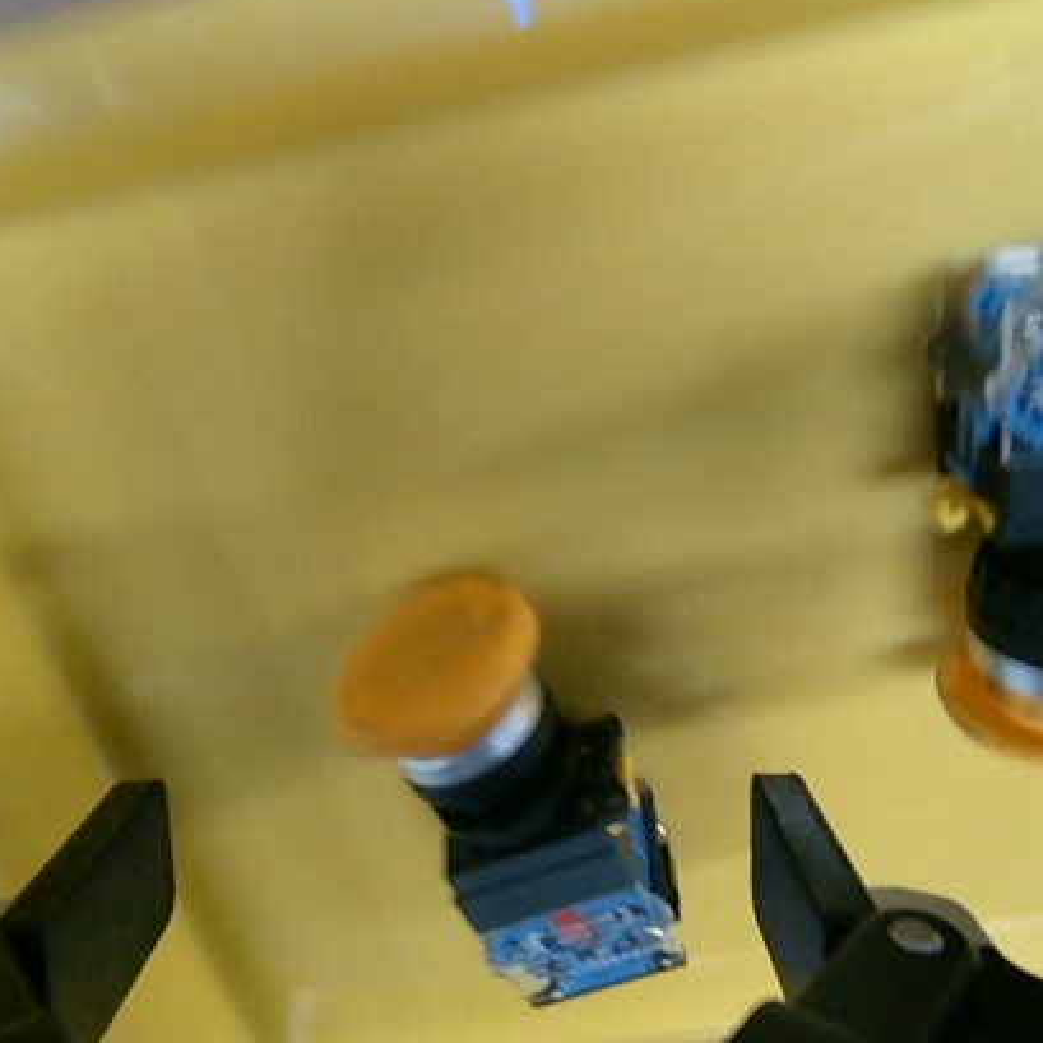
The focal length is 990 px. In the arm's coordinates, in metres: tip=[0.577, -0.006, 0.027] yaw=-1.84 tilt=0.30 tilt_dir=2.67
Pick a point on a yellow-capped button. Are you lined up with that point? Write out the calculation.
Yellow-capped button: pixel (516, 799)
Going straight down, the gripper lands at: (461, 792)
Error right in the image ≈ 0.009 m
Error up in the image ≈ -0.004 m
Image right, in the arm's axes = (cos(yaw), sin(yaw)) = (cos(-1.84), sin(-1.84)) = (-0.266, -0.964)
Image up, in the arm's axes = (-sin(yaw), cos(yaw)) = (0.964, -0.266)
Move = error right × image right + error up × image up = 0.009 × (-0.266, -0.964) + (-0.004) × (0.964, -0.266) = (-0.006, -0.008) m
Target = tip + move = (0.577, -0.006) + (-0.006, -0.008) = (0.571, -0.014) m
Distance to move = √((-0.006)² + (-0.008)²) = 0.010 m
Lined up (within 0.02 m)? 0.010 < 0.02, so yes
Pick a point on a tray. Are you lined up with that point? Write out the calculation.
Tray: pixel (218, 103)
Going straight down, the gripper lands at: (461, 792)
Error right in the image ≈ -0.029 m
Error up in the image ≈ 0.109 m
Image right, in the arm's axes = (cos(yaw), sin(yaw)) = (cos(-1.84), sin(-1.84)) = (-0.266, -0.964)
Image up, in the arm's axes = (-sin(yaw), cos(yaw)) = (0.964, -0.266)
Move = error right × image right + error up × image up = -0.029 × (-0.266, -0.964) + 0.109 × (0.964, -0.266) = (0.113, -0.001) m
Target = tip + move = (0.577, -0.006) + (0.113, -0.001) = (0.690, -0.007) m
Distance to move = √(0.113² + (-0.001)²) = 0.113 m
Lined up (within 0.02 m)? 0.113 ≥ 0.02, so no
